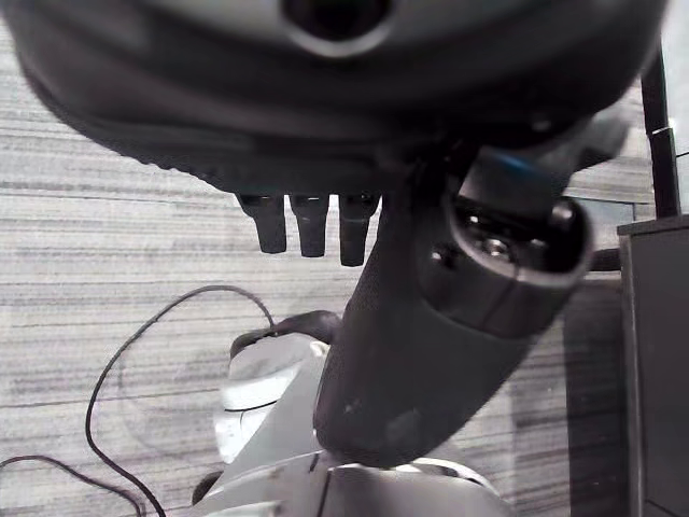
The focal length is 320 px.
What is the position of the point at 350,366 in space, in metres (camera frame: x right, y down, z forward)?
(0.001, 0.026, 0.087)

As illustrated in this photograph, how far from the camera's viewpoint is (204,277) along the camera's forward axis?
584 millimetres

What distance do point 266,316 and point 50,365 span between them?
34.5 centimetres

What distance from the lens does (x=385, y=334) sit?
7.4 centimetres

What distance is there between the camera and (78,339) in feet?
1.730

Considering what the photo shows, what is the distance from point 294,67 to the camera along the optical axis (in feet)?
0.141

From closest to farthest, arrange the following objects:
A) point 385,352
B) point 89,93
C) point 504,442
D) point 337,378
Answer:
point 89,93 → point 385,352 → point 337,378 → point 504,442

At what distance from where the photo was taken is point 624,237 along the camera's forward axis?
0.493m

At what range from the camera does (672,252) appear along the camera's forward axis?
43.1cm

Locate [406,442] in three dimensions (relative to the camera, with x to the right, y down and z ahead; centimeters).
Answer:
(1.7, 4.9, 9.2)

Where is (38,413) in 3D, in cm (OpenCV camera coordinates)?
(-48.9, 22.9, 51.0)

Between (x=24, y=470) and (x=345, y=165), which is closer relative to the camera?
(x=345, y=165)

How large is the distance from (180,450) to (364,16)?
696mm

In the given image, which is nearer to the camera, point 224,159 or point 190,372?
point 224,159

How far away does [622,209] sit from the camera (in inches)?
33.29

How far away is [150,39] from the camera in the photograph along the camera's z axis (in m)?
0.040

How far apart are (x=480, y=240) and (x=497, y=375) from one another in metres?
0.031

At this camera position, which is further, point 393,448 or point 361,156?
point 393,448

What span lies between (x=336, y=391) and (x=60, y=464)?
2.241 ft

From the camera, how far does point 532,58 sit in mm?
40

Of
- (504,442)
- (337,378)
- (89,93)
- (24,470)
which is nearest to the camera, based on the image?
(89,93)

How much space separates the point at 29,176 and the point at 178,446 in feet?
1.675

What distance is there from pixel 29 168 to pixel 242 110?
0.694m
